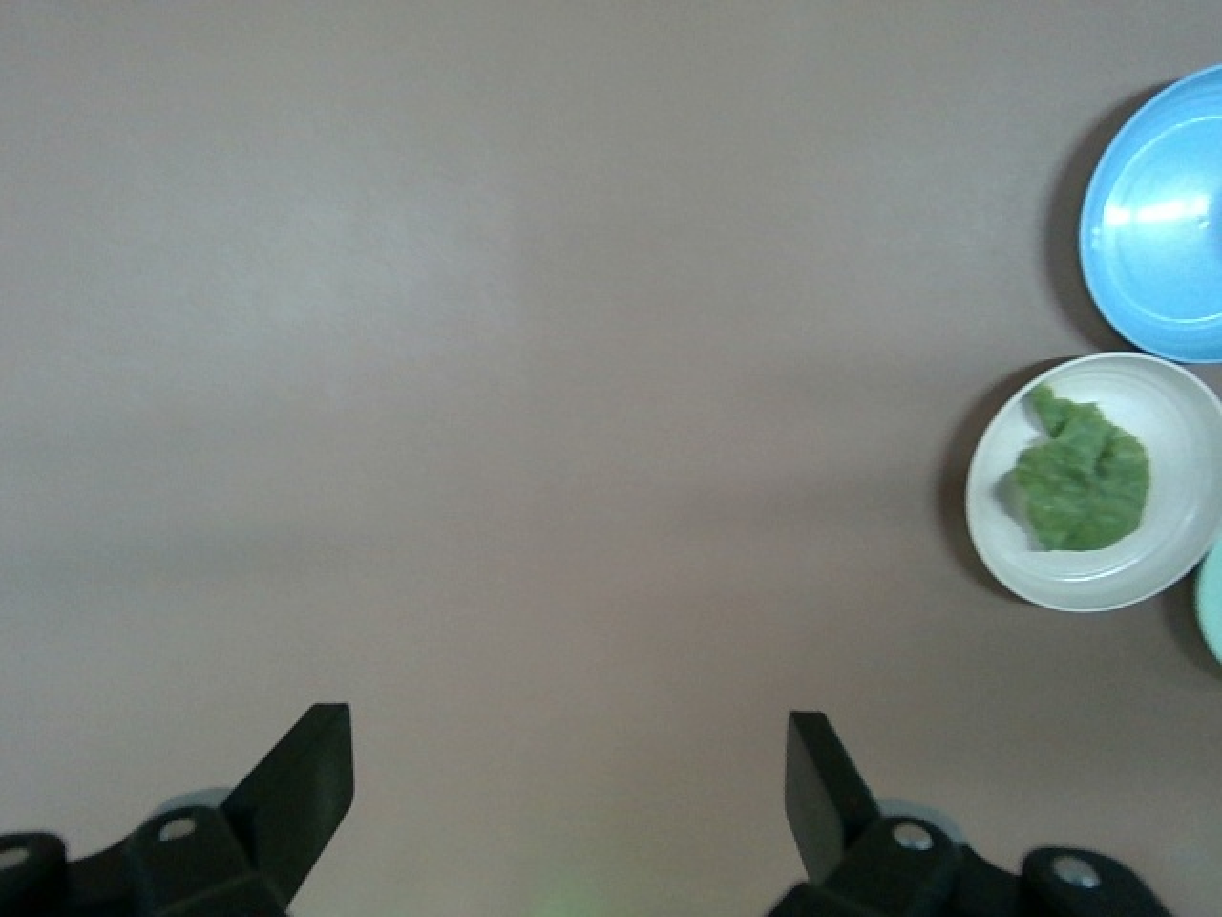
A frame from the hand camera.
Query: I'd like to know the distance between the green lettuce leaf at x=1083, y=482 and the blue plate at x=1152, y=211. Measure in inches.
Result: 7.8 in
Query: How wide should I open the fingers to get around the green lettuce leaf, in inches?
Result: 3.9 in
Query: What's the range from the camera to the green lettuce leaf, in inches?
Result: 21.3 in
